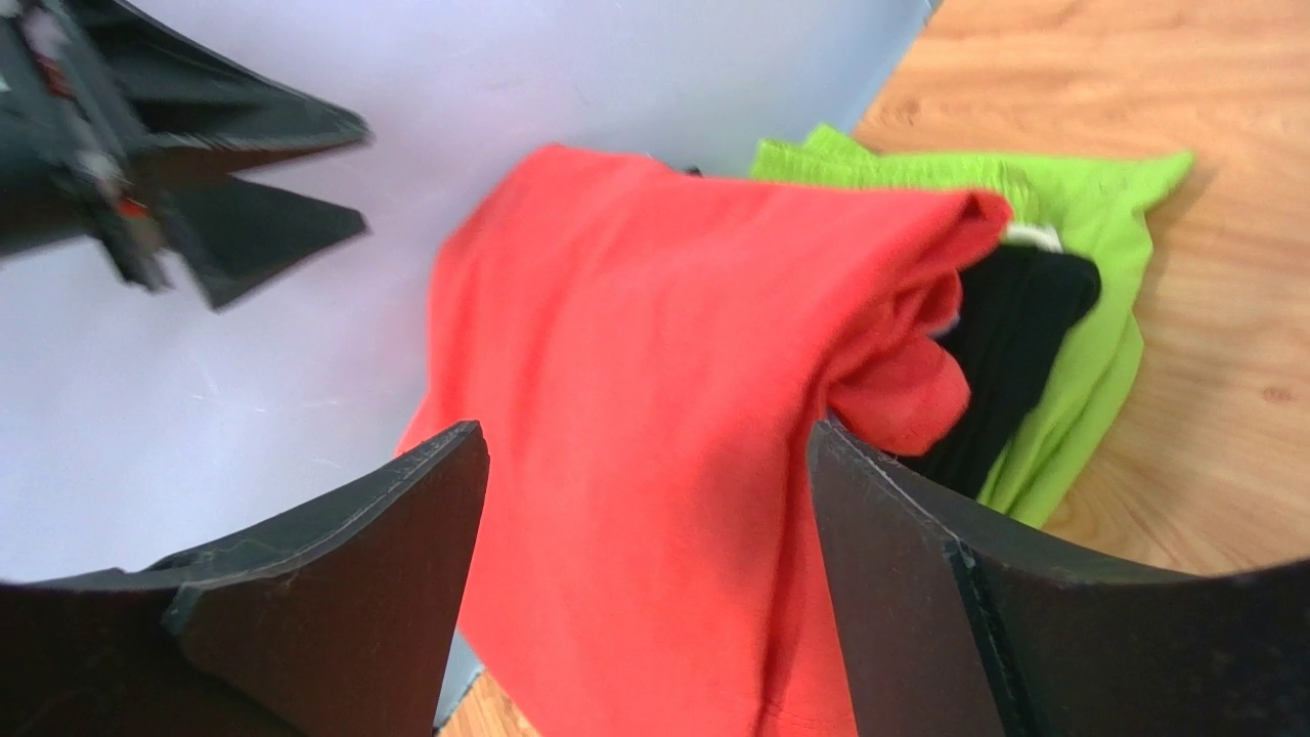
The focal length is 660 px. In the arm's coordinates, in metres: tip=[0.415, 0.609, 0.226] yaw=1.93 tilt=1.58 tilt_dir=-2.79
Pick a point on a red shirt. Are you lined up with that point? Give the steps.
Red shirt: pixel (646, 353)
Spot straight below the gripper: (751, 507)
Gap right in the image ≈ -0.027 m
Gap up in the image ≈ 0.061 m
Image right, in the arm's axes = (cos(yaw), sin(yaw)) = (cos(1.93), sin(1.93)) = (-0.352, 0.936)
Image up, in the arm's axes = (-sin(yaw), cos(yaw)) = (-0.936, -0.352)
Move = gap right × image right + gap up × image up = -0.027 × (-0.352, 0.936) + 0.061 × (-0.936, -0.352) = (-0.048, -0.047) m
Goal = tip + move = (0.415, 0.609) + (-0.048, -0.047) = (0.367, 0.562) m
Length of the move = √((-0.048)² + (-0.047)²) = 0.067 m
Lined up (within 0.02 m)? 0.067 ≥ 0.02, so no
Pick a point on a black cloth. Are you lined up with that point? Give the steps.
Black cloth: pixel (1007, 353)
Spot straight below the gripper: (751, 507)
Gap right in the image ≈ 0.062 m
Gap up in the image ≈ 0.064 m
Image right, in the arm's axes = (cos(yaw), sin(yaw)) = (cos(1.93), sin(1.93)) = (-0.352, 0.936)
Image up, in the arm's axes = (-sin(yaw), cos(yaw)) = (-0.936, -0.352)
Move = gap right × image right + gap up × image up = 0.062 × (-0.352, 0.936) + 0.064 × (-0.936, -0.352) = (-0.082, 0.036) m
Goal = tip + move = (0.415, 0.609) + (-0.082, 0.036) = (0.333, 0.645) m
Length of the move = √((-0.082)² + 0.036²) = 0.090 m
Lined up (within 0.02 m)? 0.090 ≥ 0.02, so no
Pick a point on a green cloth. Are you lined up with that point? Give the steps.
Green cloth: pixel (1112, 313)
Spot straight below the gripper: (751, 507)
Gap right in the image ≈ 0.095 m
Gap up in the image ≈ 0.095 m
Image right, in the arm's axes = (cos(yaw), sin(yaw)) = (cos(1.93), sin(1.93)) = (-0.352, 0.936)
Image up, in the arm's axes = (-sin(yaw), cos(yaw)) = (-0.936, -0.352)
Move = gap right × image right + gap up × image up = 0.095 × (-0.352, 0.936) + 0.095 × (-0.936, -0.352) = (-0.122, 0.055) m
Goal = tip + move = (0.415, 0.609) + (-0.122, 0.055) = (0.293, 0.664) m
Length of the move = √((-0.122)² + 0.055²) = 0.134 m
Lined up (within 0.02 m)? 0.134 ≥ 0.02, so no
